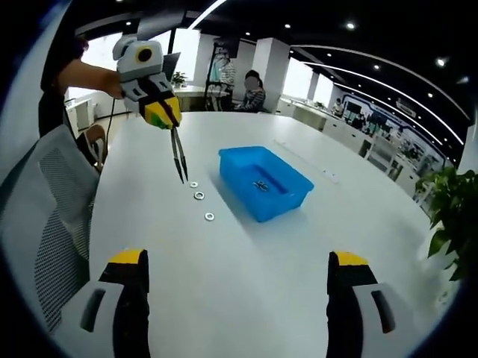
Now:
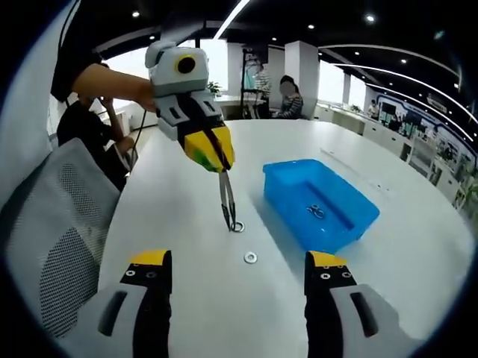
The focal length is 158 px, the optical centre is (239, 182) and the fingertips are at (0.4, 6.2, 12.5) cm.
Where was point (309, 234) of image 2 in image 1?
[254, 199]
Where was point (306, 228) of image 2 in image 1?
[253, 198]
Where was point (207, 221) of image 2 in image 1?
[173, 194]
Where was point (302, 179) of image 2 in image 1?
[251, 162]
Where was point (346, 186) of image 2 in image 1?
[286, 166]
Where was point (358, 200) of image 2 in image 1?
[295, 176]
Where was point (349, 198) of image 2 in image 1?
[288, 175]
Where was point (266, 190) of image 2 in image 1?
[221, 170]
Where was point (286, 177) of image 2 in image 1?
[238, 160]
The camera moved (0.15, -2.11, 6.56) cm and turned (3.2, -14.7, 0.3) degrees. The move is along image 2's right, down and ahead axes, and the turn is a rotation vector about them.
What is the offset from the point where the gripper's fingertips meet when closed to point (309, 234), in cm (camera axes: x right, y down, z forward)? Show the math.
In image 1: (254, 199)
Lens distortion: too large to triangulate
Depth ~ 16.3 cm
Right of the camera ~ 8.1 cm
Down from the camera ~ 6.1 cm
From the fingertips = (right, down, depth) - fingertips = (8.1, 6.1, 16.3) - (0.4, 6.2, 12.5) = (7.7, -0.1, 3.8) cm
Would closing now pinch that exact spot? no
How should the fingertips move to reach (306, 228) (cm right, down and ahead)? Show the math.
In image 1: (253, 198)
Lens distortion: too large to triangulate
Depth ~ 16.9 cm
Right of the camera ~ 7.9 cm
Down from the camera ~ 5.5 cm
From the fingertips = (right, down, depth) - fingertips = (7.9, 5.5, 16.9) - (0.4, 6.2, 12.5) = (7.5, -0.7, 4.4) cm
Would closing now pinch that exact spot? no
